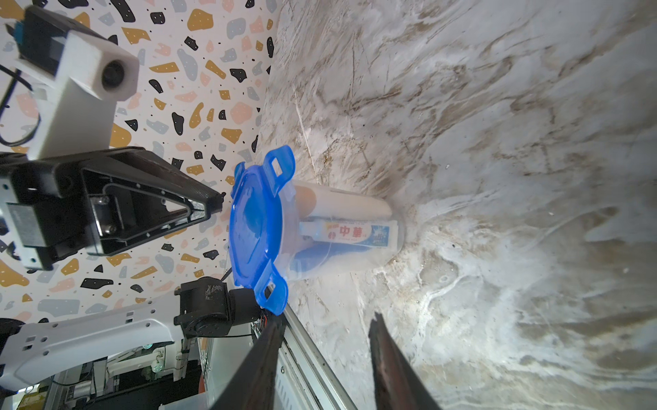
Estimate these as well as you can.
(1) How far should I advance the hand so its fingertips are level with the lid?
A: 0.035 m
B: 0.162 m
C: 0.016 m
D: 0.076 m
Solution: D: 0.076 m
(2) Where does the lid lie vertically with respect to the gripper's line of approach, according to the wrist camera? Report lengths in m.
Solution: up 0.011 m
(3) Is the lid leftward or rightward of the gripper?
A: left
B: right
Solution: A: left
